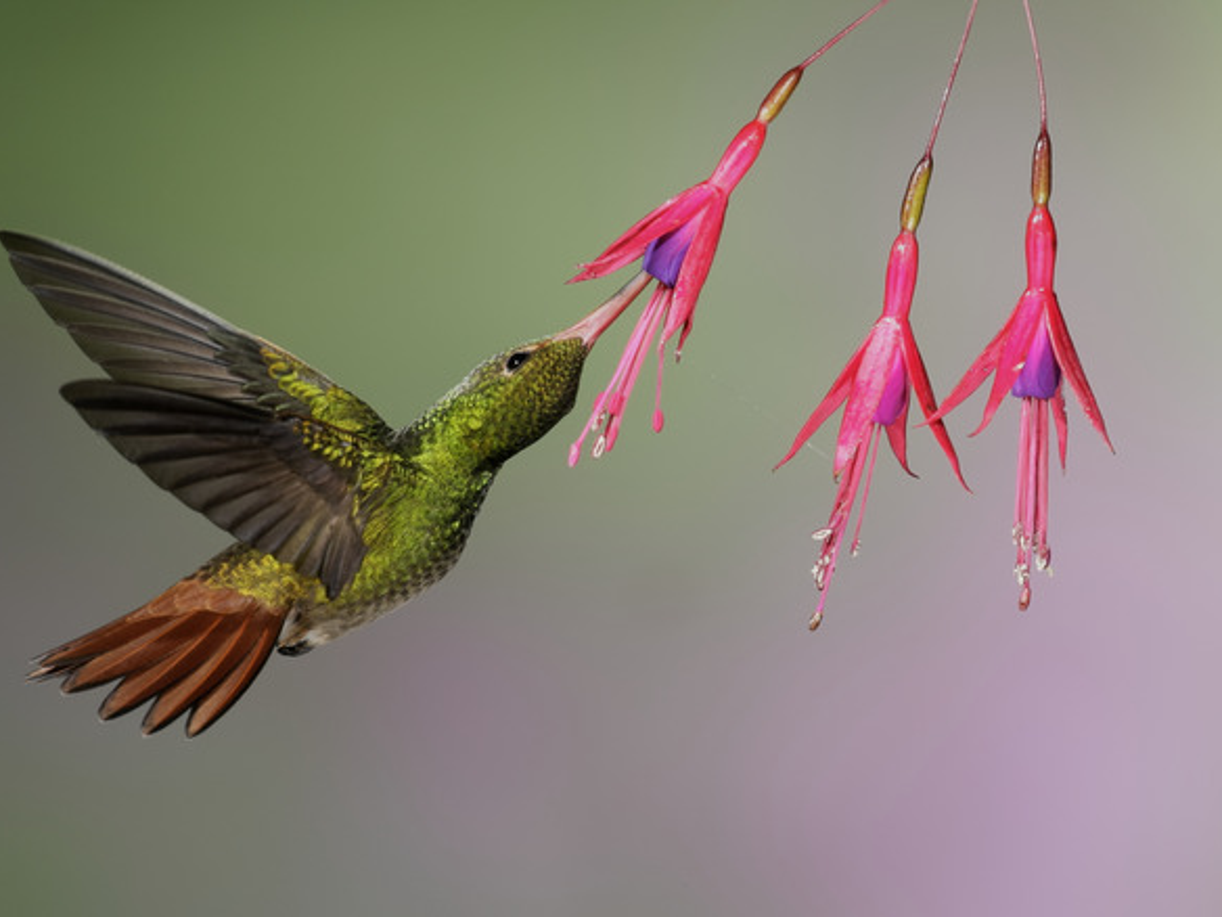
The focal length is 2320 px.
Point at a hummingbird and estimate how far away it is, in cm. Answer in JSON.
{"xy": [277, 478], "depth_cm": 31.6}
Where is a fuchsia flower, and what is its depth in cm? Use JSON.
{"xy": [1034, 379], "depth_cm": 31.2}
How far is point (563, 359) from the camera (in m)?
0.298
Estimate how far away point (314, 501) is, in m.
0.322
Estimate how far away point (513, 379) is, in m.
0.305
